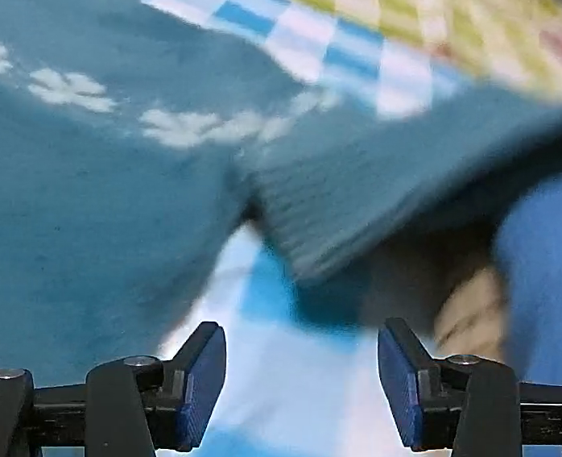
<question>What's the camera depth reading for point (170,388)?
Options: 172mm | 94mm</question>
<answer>94mm</answer>
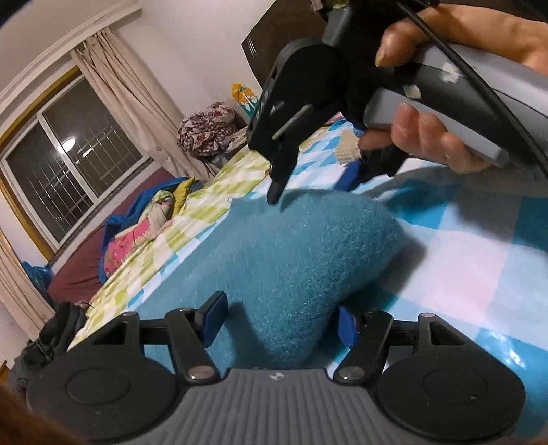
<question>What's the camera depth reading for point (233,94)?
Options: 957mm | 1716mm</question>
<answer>1716mm</answer>
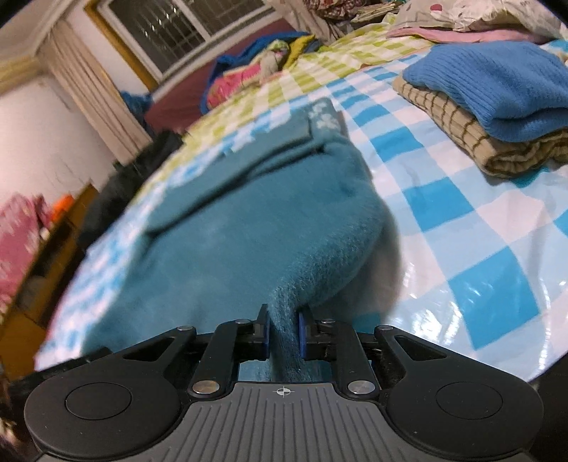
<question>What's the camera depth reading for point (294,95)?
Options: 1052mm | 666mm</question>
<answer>666mm</answer>
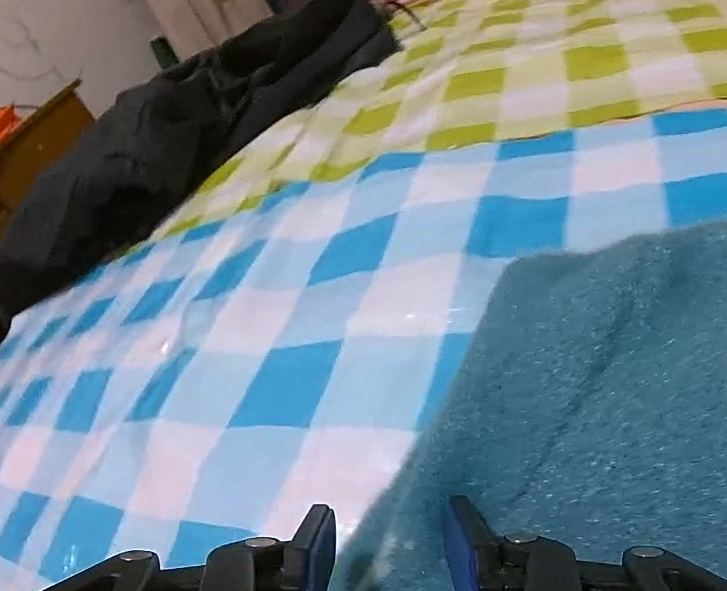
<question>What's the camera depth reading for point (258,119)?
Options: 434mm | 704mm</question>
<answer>704mm</answer>
